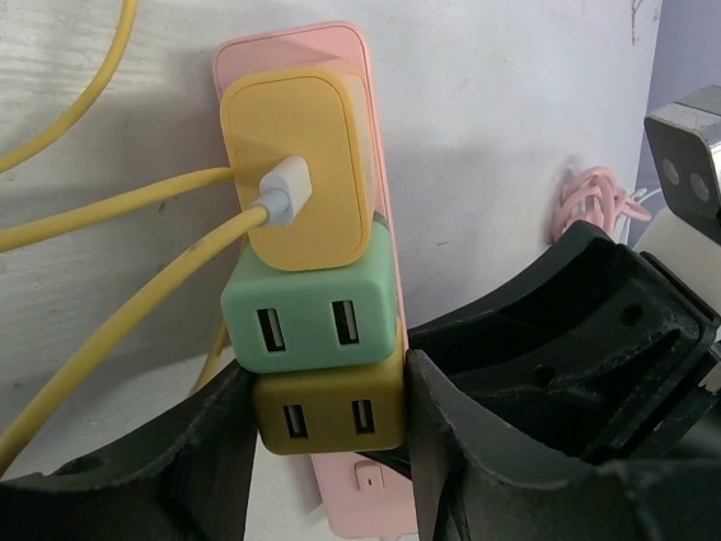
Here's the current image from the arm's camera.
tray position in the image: Not in the image
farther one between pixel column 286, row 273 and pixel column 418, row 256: pixel column 418, row 256
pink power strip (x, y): column 317, row 47
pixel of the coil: column 590, row 200
